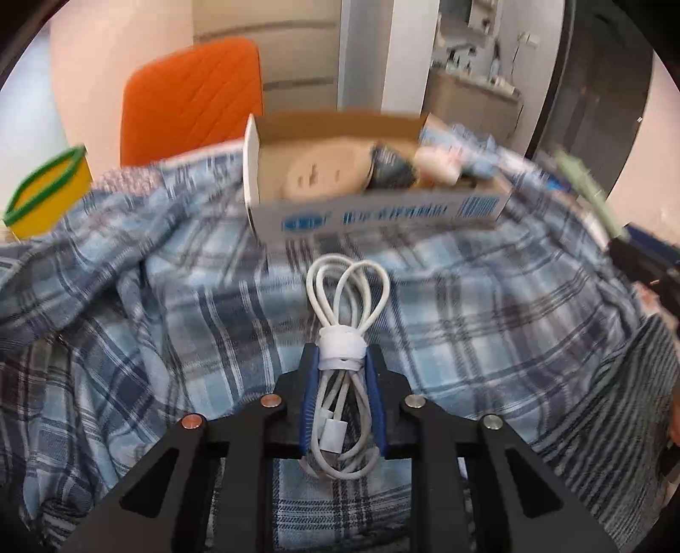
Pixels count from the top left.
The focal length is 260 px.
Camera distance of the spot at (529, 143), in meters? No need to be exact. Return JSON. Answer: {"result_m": 1.30}
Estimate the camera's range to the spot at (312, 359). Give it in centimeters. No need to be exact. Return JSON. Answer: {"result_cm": 10}
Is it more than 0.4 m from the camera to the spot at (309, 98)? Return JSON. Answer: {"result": true}
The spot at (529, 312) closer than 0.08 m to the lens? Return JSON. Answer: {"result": false}
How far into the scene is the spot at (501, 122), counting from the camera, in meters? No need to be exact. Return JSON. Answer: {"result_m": 1.22}
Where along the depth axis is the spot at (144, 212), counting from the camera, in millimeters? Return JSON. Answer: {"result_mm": 196}
